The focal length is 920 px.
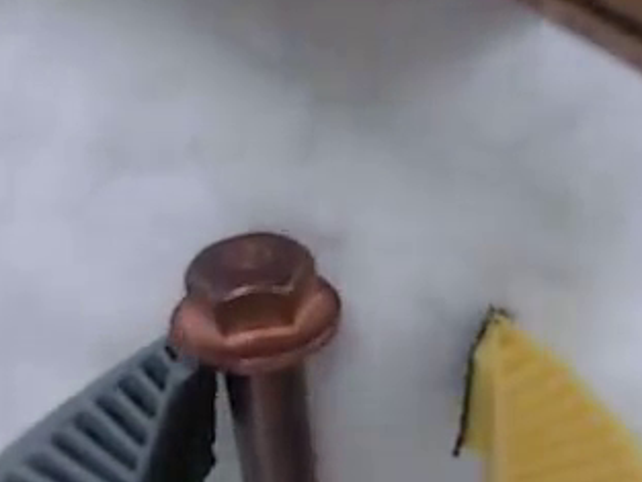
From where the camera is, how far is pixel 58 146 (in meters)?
0.117

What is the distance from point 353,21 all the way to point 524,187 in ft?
0.099

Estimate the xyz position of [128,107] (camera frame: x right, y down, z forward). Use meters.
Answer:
(-0.024, -0.017, 0.115)

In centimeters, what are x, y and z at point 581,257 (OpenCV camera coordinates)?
(3.4, 0.2, 12.2)

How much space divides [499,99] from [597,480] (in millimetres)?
46

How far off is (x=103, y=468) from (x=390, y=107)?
54 mm

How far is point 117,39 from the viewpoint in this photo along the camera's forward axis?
0.112m

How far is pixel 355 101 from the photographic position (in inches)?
4.50

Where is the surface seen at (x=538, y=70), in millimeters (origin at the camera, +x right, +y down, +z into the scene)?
(26, -21, 113)

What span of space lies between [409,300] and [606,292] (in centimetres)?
2.6

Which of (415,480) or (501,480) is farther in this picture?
(415,480)

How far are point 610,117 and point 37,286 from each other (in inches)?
3.06

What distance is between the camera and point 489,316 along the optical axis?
0.410 feet

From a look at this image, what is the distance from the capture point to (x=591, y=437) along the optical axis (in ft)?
0.340

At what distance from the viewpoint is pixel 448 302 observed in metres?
0.124

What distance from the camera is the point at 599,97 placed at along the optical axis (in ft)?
0.374

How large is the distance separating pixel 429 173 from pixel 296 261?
0.067 feet

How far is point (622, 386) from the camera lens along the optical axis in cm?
12.9

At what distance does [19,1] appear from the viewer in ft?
0.362

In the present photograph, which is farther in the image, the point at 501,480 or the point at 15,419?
the point at 15,419
